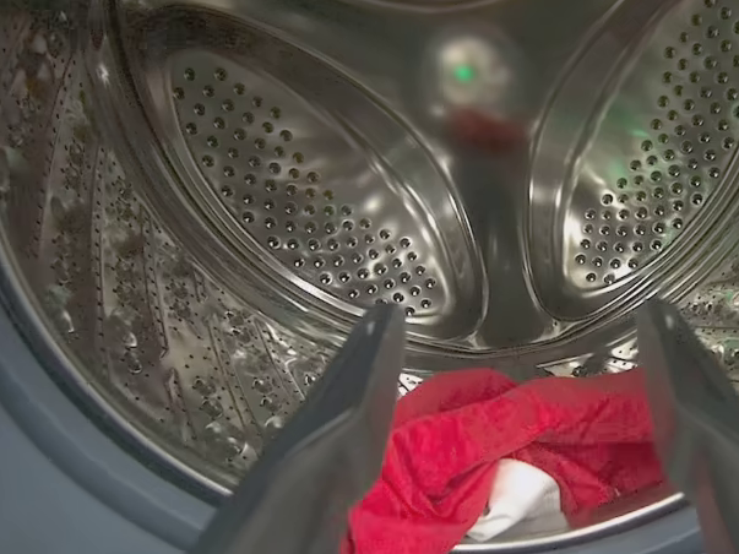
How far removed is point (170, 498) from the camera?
0.265m

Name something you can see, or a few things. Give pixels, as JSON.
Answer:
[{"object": "perforated steel drum", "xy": [310, 197]}]

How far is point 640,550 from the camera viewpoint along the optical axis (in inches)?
8.75

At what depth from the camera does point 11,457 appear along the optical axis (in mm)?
223

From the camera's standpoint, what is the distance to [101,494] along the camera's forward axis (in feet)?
0.806

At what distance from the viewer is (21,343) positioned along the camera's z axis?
0.814ft

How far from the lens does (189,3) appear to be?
375mm
